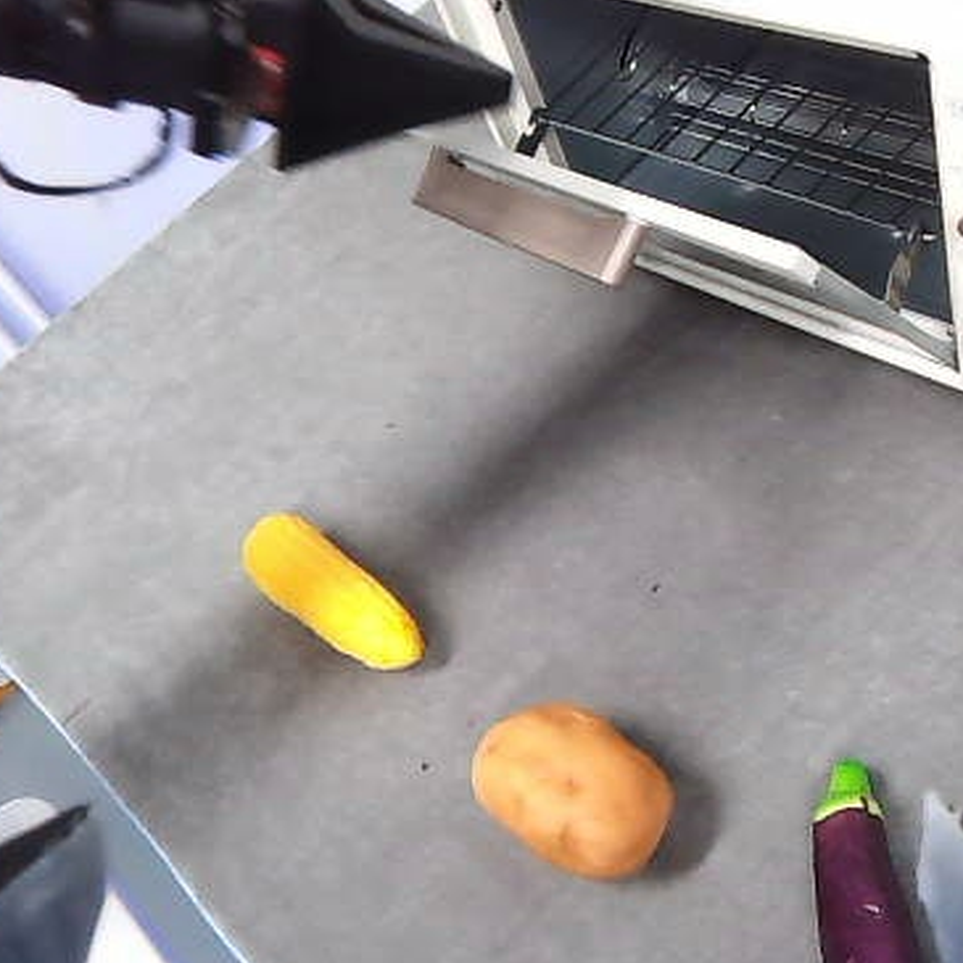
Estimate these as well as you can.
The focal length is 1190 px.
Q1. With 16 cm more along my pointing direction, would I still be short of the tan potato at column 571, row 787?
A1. Yes.

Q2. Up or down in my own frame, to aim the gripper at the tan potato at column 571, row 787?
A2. Down.

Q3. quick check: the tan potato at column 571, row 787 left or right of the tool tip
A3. right

